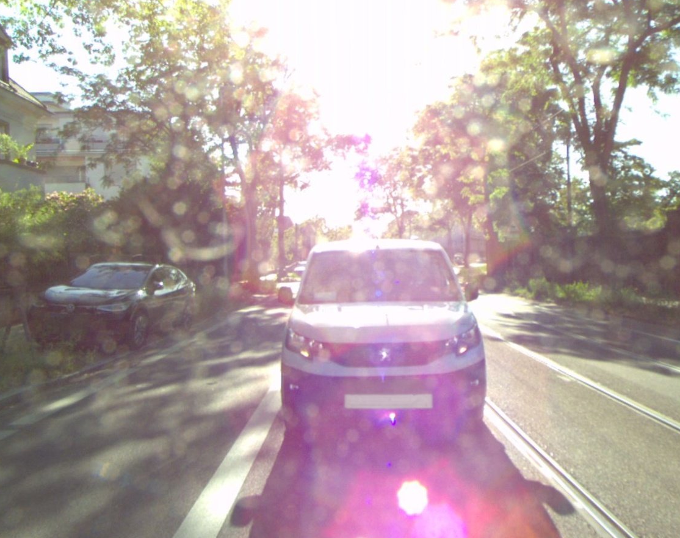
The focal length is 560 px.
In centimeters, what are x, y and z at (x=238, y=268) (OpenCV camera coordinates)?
(-716, -3, 4073)

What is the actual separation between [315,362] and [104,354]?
7738 mm

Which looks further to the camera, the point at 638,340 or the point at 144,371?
the point at 638,340

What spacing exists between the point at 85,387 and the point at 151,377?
91 cm

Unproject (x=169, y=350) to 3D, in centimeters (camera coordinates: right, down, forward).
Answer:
(-342, 164, 1157)

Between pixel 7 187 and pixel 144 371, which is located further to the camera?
pixel 7 187

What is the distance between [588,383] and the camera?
23.5 feet

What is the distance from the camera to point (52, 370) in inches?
309

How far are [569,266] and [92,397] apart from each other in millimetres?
23351

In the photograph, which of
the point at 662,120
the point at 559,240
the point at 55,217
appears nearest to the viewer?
the point at 662,120

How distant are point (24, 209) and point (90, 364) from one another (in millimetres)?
12061

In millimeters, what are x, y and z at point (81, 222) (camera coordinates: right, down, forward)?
(-10276, -1887, 23088)

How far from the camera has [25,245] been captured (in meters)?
15.5

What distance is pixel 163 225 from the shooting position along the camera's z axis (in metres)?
27.5

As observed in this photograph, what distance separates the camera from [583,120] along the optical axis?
14.7 meters

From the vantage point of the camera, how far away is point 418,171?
158 feet

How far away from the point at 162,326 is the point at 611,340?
9180 mm

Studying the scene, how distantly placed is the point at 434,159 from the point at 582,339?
131 ft

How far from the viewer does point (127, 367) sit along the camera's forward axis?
989cm

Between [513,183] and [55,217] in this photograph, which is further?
[513,183]

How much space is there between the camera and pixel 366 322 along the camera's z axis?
495 cm

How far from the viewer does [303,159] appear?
39795 mm

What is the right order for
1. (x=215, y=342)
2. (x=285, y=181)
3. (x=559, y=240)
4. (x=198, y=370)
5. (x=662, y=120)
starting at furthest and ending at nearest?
(x=285, y=181) > (x=559, y=240) > (x=662, y=120) > (x=215, y=342) > (x=198, y=370)
